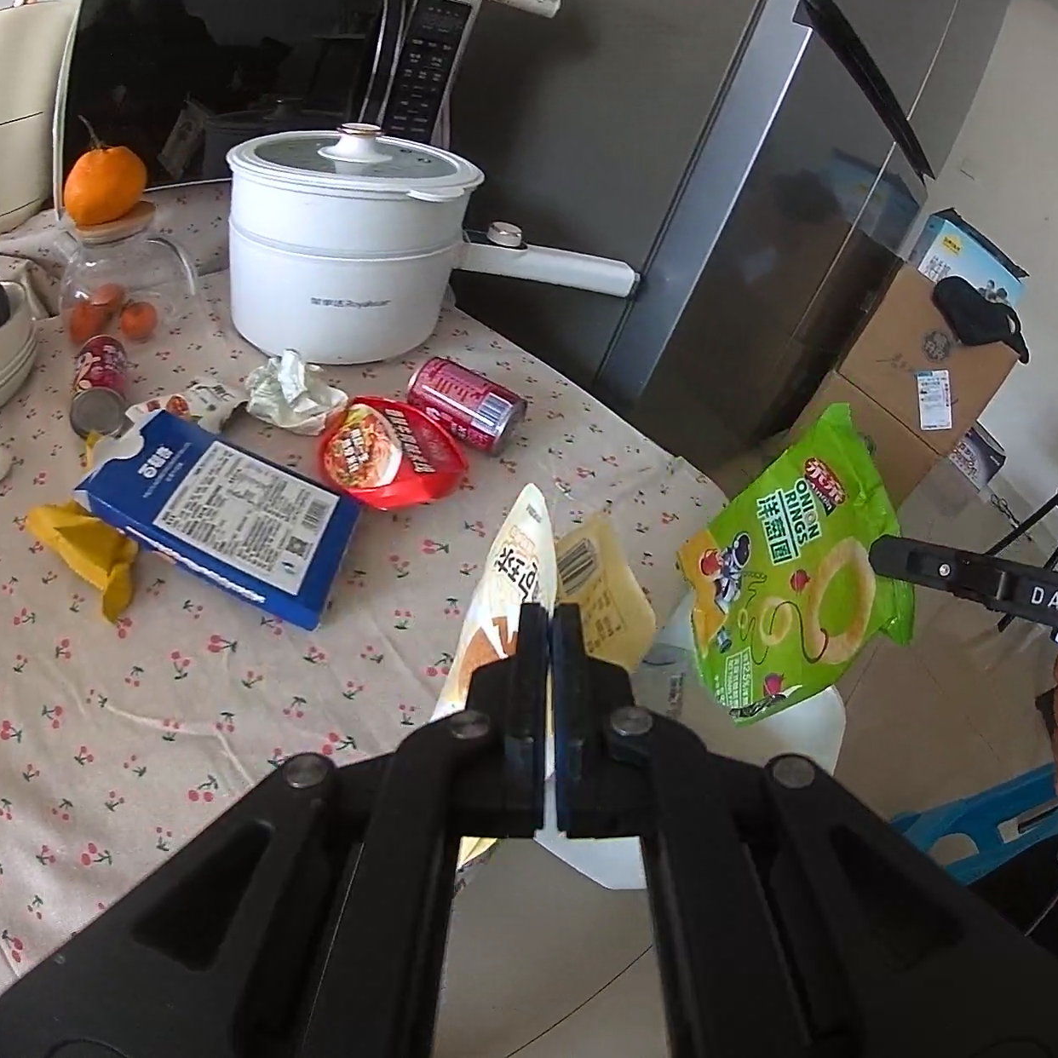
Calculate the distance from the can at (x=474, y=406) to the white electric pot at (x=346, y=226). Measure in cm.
Just about 17.1 cm.

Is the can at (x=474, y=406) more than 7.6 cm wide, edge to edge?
No

